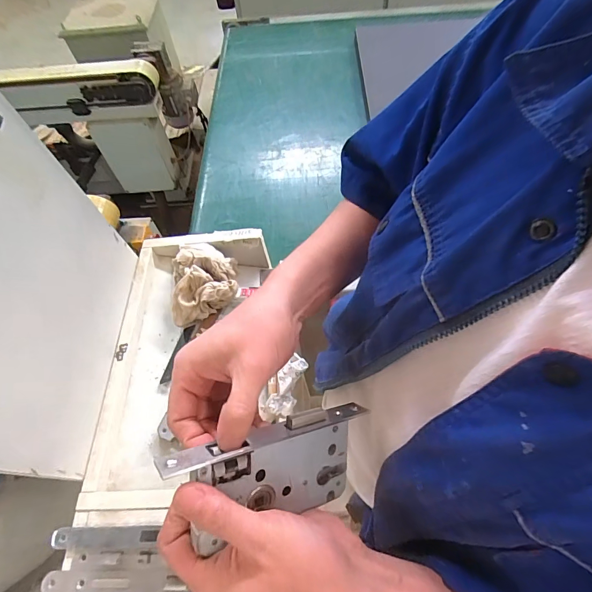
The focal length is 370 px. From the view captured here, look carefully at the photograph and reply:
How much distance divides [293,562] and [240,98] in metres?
1.356

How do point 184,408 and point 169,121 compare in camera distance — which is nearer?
point 184,408

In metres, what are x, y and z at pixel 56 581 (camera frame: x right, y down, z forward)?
(-0.255, 0.303, 0.392)

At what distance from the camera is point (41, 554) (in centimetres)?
143.6

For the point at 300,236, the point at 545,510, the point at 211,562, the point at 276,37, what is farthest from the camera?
the point at 276,37

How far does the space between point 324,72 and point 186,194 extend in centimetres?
130.0

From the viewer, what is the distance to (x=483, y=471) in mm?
203

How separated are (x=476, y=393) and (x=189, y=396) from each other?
19.0cm

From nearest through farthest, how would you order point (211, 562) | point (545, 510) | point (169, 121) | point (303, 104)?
point (545, 510) < point (211, 562) < point (303, 104) < point (169, 121)

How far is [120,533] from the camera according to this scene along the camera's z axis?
15.91 inches

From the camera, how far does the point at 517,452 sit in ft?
0.617

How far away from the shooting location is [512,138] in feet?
0.685

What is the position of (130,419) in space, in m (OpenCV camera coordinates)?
(-0.222, 0.165, 0.493)

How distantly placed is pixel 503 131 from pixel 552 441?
169 mm

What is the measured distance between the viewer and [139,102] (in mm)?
1487

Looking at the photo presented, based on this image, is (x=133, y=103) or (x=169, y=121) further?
(x=169, y=121)

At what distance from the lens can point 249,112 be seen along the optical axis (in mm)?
1224

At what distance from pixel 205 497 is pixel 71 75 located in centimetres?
164.3

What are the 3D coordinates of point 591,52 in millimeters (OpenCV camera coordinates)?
(138, -114, 172)

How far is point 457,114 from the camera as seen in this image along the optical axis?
0.263 m

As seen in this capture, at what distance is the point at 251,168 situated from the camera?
3.555 ft

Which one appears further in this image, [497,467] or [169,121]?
[169,121]

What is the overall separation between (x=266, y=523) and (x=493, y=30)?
1.117 ft
